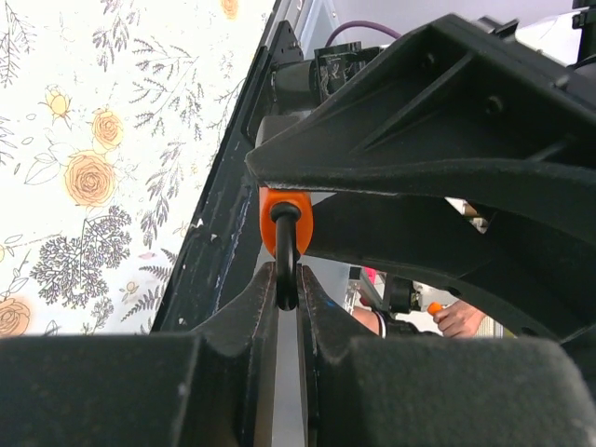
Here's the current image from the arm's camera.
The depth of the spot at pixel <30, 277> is 0.230 metres.
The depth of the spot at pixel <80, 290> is 0.259 metres.
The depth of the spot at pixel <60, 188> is 0.244 metres.
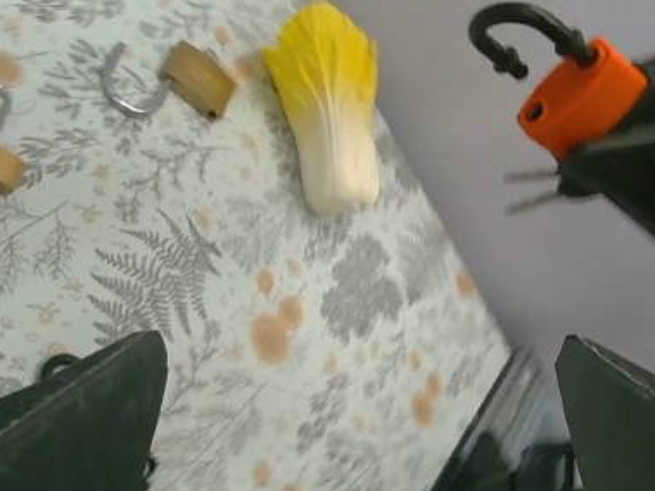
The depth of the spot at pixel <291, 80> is 0.696 metres.
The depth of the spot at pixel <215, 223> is 0.613 metres.
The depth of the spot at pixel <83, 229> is 0.516 metres.
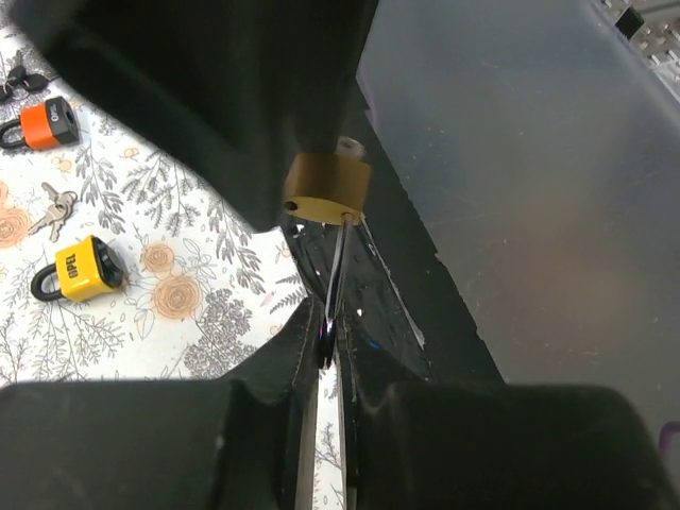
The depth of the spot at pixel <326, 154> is 0.154 metres.
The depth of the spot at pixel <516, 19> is 0.538 metres.
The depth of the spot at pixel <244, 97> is 0.103 metres.
